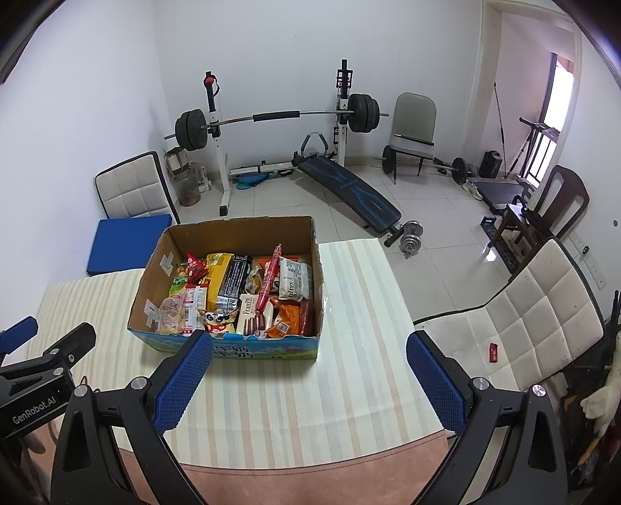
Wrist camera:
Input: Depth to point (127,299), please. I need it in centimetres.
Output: The depth is 45.8 centimetres.
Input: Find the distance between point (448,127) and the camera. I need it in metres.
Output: About 1.799 metres from the camera.
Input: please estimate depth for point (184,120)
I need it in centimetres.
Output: 123.4 centimetres from the camera.
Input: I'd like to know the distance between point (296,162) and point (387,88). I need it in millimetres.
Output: It's about 1017 millimetres.
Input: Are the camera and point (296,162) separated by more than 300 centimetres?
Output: No.
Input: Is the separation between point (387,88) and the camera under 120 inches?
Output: Yes.
